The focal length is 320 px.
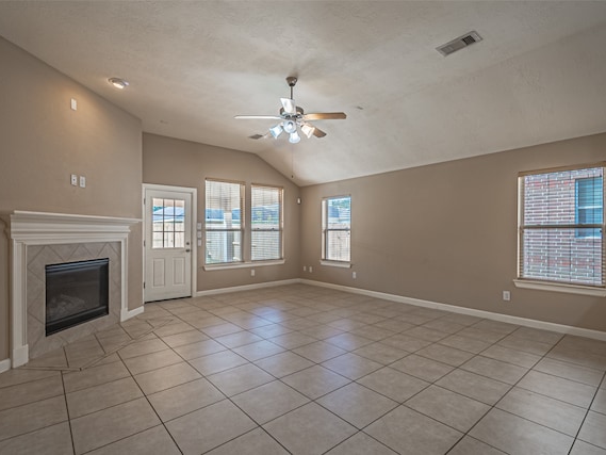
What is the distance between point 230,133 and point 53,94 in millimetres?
2592

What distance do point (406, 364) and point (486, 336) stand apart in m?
1.48

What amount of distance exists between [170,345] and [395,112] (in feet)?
13.6

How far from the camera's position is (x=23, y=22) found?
2.79 metres

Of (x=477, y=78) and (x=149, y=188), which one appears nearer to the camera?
(x=477, y=78)

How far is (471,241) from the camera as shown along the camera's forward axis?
4698 millimetres

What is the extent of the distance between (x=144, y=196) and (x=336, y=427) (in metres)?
4.97

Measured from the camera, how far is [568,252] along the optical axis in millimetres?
3833

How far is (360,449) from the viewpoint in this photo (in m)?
1.86

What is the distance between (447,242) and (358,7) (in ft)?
12.2

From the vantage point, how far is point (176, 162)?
597 centimetres

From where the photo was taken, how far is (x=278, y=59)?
321 centimetres

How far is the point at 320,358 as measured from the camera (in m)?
3.21

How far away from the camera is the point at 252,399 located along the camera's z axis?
246 cm

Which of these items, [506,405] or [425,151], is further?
[425,151]

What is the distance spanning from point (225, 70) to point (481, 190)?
12.7ft

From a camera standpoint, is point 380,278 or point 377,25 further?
point 380,278

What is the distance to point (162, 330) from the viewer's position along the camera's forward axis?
4.16 m

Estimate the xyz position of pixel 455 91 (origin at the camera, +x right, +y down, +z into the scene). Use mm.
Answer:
(1843, -1643, 3715)

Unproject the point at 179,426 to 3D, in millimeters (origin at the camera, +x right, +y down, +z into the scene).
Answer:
(-812, 1319, 2127)

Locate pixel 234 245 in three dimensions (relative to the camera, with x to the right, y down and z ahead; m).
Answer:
(-1.44, 0.39, 6.81)

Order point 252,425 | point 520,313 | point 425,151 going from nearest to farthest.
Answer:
1. point 252,425
2. point 520,313
3. point 425,151

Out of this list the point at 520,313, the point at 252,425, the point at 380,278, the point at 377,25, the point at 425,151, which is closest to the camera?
the point at 252,425
